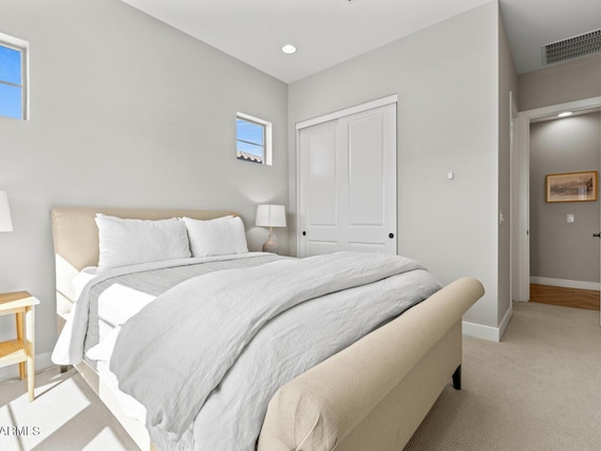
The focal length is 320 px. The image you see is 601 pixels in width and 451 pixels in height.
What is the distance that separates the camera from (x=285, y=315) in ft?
3.51

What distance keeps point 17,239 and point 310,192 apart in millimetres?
2903

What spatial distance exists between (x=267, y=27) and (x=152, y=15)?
1.05 metres

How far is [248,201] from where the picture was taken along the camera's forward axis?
382 cm

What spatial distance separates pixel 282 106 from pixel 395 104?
1.58 meters

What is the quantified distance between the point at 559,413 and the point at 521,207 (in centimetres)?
290

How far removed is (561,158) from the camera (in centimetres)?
477

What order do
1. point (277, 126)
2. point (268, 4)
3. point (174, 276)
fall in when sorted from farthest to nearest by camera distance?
1. point (277, 126)
2. point (268, 4)
3. point (174, 276)

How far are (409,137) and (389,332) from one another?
8.71 ft

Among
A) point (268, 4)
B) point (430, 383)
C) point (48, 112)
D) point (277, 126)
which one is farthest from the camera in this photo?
point (277, 126)

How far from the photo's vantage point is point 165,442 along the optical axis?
40.5 inches

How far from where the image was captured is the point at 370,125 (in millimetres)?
3549

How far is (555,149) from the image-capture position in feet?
15.8

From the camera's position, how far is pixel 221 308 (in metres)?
1.07

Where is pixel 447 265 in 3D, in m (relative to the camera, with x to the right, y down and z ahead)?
(1.40, 0.38, 3.01)

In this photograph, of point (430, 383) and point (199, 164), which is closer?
point (430, 383)

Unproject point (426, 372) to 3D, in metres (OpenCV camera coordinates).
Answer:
(0.59, 0.69, 1.48)

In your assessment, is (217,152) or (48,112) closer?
(48,112)

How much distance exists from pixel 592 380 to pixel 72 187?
12.9 feet

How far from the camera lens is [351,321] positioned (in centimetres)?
116

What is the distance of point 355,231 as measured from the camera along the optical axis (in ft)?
12.1

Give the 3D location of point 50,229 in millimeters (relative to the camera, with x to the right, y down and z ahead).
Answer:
(-1831, 31, 2340)

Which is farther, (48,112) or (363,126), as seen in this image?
(363,126)
